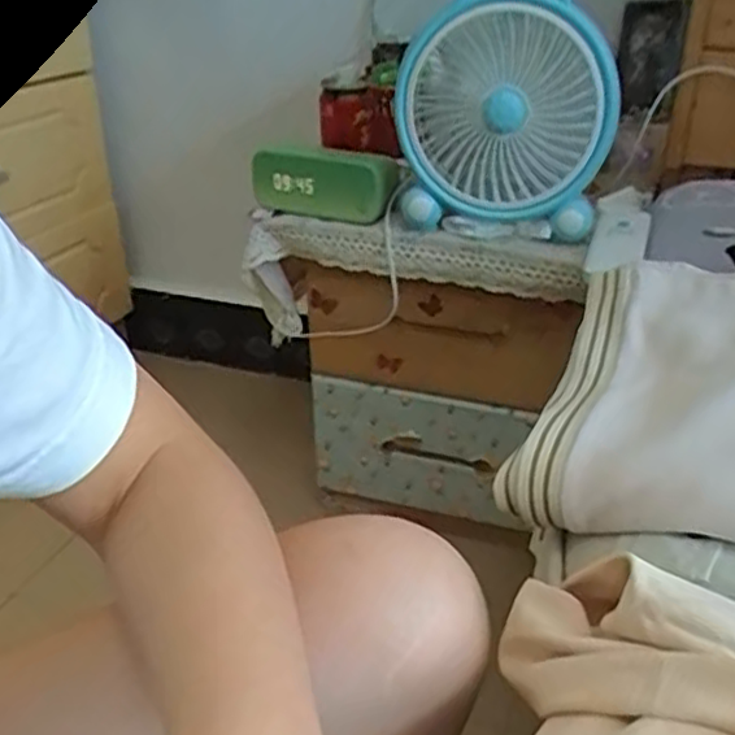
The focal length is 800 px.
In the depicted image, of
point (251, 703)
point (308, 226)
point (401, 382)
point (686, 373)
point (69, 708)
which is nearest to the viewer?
point (251, 703)

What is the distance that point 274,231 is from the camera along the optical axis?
88.0 centimetres

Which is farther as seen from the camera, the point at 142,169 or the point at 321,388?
the point at 142,169

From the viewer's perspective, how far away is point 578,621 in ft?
1.15

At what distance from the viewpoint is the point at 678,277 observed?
20.47 inches

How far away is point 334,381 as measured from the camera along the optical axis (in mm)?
984

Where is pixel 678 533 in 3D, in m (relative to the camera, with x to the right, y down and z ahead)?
(0.152, 0.081, 0.381)

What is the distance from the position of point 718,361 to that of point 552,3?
404mm

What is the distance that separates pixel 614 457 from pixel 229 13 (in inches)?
42.84

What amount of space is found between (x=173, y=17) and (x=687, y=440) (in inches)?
46.71

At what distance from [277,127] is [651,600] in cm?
104.8

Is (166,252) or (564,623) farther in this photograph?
(166,252)

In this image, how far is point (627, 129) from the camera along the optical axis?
2.895ft

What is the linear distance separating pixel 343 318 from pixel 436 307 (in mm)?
106

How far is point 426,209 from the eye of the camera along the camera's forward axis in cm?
80.9

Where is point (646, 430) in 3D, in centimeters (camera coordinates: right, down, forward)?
(14.9, 3.4, 42.0)

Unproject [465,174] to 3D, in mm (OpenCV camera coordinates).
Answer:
(98, -192, 806)

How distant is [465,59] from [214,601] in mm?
633

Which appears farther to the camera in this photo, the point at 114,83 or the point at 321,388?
the point at 114,83

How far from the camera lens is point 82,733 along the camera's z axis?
0.32m

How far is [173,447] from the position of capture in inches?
13.77

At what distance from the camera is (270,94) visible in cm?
123.0

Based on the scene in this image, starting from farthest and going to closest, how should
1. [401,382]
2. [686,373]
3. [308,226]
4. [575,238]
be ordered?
1. [401,382]
2. [308,226]
3. [575,238]
4. [686,373]
